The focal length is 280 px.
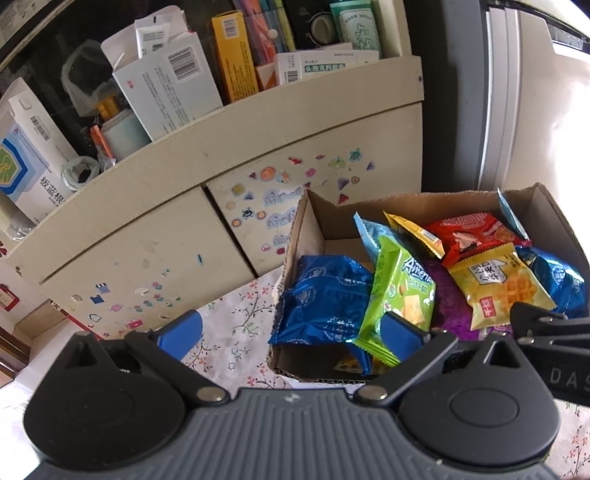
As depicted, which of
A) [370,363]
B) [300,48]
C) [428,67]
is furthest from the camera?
[428,67]

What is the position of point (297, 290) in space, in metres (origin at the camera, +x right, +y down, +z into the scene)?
(0.004, 0.031, 0.201)

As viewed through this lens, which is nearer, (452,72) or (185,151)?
(185,151)

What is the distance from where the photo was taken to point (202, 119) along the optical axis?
0.698 ft

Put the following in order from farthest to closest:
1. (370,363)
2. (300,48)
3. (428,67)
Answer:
(428,67)
(300,48)
(370,363)

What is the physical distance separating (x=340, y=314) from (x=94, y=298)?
12.09 inches

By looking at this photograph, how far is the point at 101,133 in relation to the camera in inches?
7.83

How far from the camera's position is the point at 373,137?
0.281 meters

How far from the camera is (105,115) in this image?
205 millimetres

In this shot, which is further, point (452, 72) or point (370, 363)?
point (452, 72)

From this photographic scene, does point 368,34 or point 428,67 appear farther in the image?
point 428,67

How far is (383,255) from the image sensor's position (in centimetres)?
18.4

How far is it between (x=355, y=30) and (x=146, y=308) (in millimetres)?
427

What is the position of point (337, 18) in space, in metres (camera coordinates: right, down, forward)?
(0.053, -0.260, 0.228)

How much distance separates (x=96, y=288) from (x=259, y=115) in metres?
0.277

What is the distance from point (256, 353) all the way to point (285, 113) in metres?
0.243

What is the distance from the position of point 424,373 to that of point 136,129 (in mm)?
282

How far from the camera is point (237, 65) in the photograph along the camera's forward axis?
8.45 inches

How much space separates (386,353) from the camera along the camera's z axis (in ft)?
0.522

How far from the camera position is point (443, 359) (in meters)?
0.073

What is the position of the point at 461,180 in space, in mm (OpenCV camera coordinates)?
(272, -109, 370)

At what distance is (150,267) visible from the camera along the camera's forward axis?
287mm

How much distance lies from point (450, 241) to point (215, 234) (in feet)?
0.786
